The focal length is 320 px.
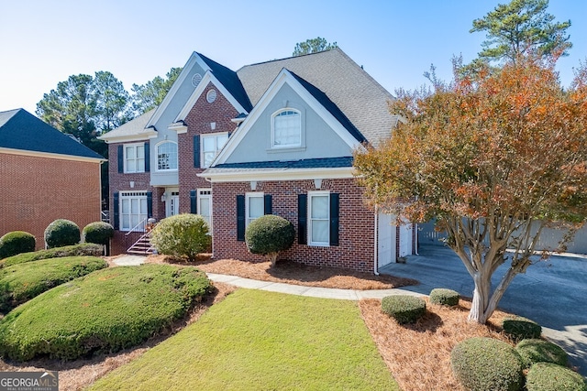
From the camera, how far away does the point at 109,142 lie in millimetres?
20281

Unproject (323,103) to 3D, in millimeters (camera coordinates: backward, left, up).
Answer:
(-11875, -1116, 3435)

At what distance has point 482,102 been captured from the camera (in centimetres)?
529

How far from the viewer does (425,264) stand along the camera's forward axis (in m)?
12.7

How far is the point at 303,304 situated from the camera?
770 centimetres

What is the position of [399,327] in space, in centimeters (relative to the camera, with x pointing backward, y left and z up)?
(-655, -219, -273)

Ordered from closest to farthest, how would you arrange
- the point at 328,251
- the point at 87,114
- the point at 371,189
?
the point at 371,189 < the point at 328,251 < the point at 87,114

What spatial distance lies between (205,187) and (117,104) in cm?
3853

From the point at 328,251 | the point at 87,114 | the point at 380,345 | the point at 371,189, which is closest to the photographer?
the point at 380,345

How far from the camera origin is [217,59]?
19.0 meters

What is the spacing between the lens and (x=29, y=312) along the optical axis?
7656mm

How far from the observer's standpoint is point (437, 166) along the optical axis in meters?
5.66

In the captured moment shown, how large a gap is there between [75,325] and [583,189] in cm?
985

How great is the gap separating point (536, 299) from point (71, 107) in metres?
51.3

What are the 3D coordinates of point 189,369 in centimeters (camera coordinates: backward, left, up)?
(-566, 186, -311)

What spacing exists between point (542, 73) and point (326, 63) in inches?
482

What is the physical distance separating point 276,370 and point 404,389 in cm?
207

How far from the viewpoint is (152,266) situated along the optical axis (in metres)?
10.2

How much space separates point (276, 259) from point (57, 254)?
9.48m

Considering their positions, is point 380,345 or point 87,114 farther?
point 87,114

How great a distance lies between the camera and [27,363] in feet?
21.6

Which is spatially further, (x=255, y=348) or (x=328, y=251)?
(x=328, y=251)

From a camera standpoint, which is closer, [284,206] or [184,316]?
[184,316]
